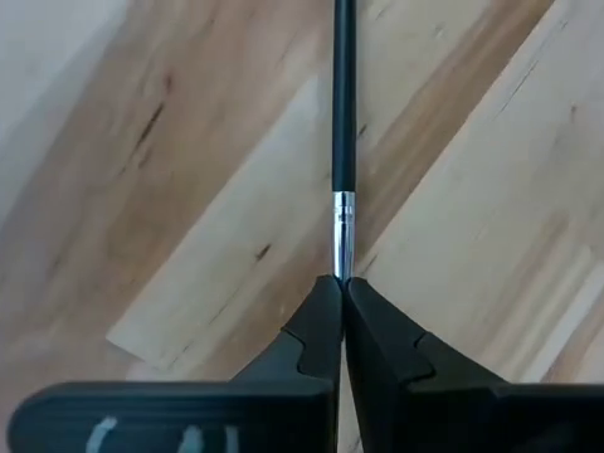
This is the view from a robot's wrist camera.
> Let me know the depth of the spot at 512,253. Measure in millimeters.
134 mm.
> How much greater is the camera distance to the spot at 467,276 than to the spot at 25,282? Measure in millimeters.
36 mm.
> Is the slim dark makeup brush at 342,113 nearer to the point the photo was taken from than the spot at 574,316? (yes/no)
Yes.
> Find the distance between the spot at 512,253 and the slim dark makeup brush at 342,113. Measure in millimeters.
76 mm.
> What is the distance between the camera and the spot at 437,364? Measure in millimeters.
63 mm.
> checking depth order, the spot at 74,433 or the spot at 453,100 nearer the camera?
The spot at 74,433.
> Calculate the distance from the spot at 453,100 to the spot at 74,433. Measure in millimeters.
119 mm.
